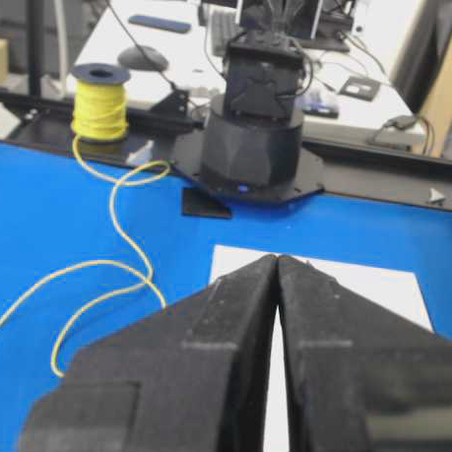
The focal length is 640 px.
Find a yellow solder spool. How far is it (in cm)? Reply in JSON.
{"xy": [100, 101], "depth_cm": 76.5}
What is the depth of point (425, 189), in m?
0.831
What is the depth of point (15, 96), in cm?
84.2
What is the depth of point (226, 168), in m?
0.682
